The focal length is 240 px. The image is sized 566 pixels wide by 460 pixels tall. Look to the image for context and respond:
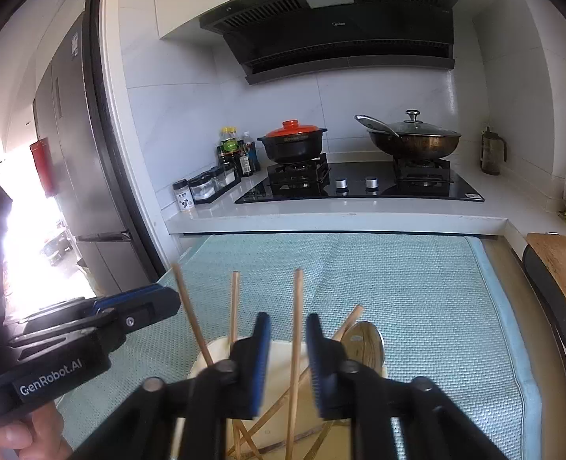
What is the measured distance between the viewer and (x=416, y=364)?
0.248 meters

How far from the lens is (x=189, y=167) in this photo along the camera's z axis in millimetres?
902

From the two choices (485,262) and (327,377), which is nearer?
(327,377)

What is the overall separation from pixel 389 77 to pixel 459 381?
105.9 cm

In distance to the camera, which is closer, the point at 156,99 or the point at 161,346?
the point at 161,346

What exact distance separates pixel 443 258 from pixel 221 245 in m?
0.551

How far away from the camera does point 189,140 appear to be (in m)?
0.890

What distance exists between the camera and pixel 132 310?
105mm

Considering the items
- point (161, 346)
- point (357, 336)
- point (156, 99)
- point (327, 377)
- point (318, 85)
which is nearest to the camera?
point (327, 377)

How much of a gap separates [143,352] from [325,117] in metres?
1.065

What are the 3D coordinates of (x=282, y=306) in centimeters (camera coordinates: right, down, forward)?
(-0.2, 13.3, 40.6)

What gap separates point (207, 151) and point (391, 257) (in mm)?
872

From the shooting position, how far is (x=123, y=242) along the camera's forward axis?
33.47 inches

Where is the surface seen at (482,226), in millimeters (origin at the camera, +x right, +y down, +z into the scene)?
(474, -23, 434)

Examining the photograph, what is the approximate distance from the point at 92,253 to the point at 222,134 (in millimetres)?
998

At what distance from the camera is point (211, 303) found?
0.447m

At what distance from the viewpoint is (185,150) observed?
873 millimetres

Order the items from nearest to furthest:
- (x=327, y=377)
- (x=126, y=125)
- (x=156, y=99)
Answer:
(x=327, y=377) < (x=126, y=125) < (x=156, y=99)

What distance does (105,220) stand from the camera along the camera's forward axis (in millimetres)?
845

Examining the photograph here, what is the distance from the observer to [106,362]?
6.6cm

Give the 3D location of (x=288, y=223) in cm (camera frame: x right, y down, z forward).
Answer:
(1.4, -1.8, 62.0)

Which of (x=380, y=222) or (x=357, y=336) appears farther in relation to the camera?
(x=380, y=222)

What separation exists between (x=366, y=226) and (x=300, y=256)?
0.175 metres
